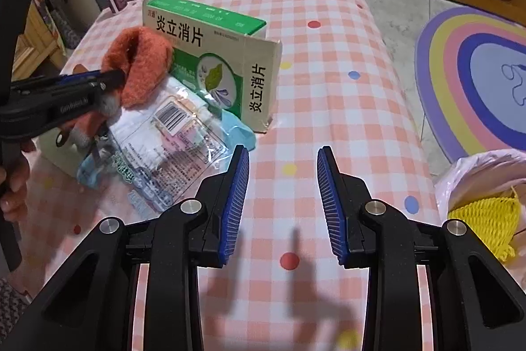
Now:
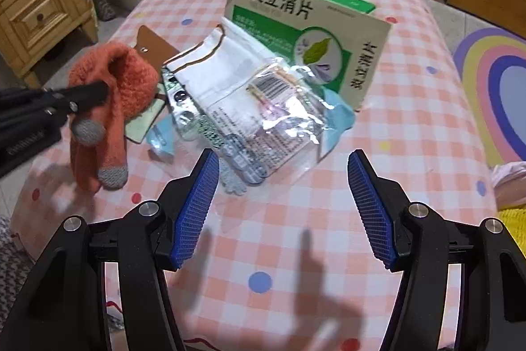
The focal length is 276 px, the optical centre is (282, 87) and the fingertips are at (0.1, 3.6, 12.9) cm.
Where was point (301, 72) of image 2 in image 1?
[203, 99]
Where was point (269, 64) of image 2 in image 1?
[171, 94]
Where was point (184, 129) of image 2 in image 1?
[105, 164]
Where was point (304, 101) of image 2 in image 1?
[202, 129]
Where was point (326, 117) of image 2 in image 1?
[224, 143]
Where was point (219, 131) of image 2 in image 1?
[130, 165]
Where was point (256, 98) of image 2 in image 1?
[158, 131]
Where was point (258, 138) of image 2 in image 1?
[161, 169]
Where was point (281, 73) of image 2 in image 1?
[182, 102]
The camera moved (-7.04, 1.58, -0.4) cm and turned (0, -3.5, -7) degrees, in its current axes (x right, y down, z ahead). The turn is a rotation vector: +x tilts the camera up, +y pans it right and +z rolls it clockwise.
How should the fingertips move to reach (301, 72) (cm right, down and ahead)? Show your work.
Match in image 1: (203, 99)
Lens distortion: small
Corrected for the turn = (203, 99) rotated by (0, 3.5, 7) degrees = (220, 90)
Disparity in x = 220 - 301 = -81 px
Pixels from centre = 220 - 282 = -62 px
Depth = (focal length * move right - pixels from centre * move ahead) / disparity = (276 * (-7.04) - (-62) * (-0.4)) / (-81) = (-1943.04 - 24.8) / (-81) = -1967.84 / (-81) = 24.3 cm
Right of the camera = (x - centre x) * depth / focal length = (301 - 282) * 24.3 / 276 = 1.7 cm
Down from the camera = (y - centre y) * depth / focal length = (72 - 87) * 24.3 / 276 = -1.3 cm
From the fingertips = (right, down, depth) - fingertips = (1.7, -1.3, 24.3) - (0.1, 3.6, 12.9) = (1.6, -4.9, 11.4) cm
Would the fingertips close on that exact spot? no
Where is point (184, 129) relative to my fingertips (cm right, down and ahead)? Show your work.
Match in image 1: (105, 164)
Lens distortion: too large to triangulate
Depth: about 21.5 cm
Right of the camera: about -8.0 cm
Down from the camera: about 3.4 cm
From the fingertips = (right, down, depth) - fingertips = (-8.0, 3.4, 21.5) - (0.1, 3.6, 12.9) = (-8.1, -0.2, 8.6) cm
Would the fingertips close on that exact spot? no
